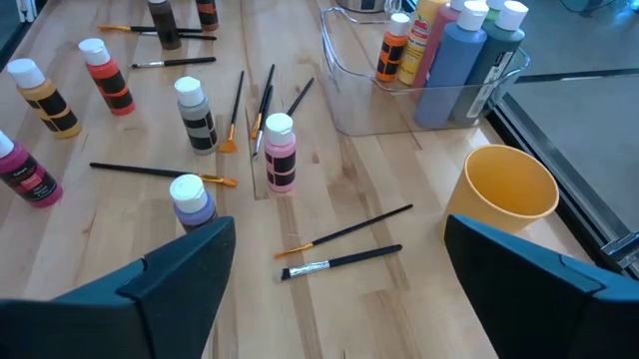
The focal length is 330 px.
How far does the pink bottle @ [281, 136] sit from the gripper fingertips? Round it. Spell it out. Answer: nine inches
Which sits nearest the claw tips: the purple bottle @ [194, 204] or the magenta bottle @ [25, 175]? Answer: the purple bottle
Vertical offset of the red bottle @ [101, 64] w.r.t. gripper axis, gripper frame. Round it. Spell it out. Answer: up two inches
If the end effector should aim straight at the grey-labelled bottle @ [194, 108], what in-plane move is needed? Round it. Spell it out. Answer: left six inches, up zero inches
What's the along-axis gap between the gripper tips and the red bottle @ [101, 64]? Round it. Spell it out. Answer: thirteen inches
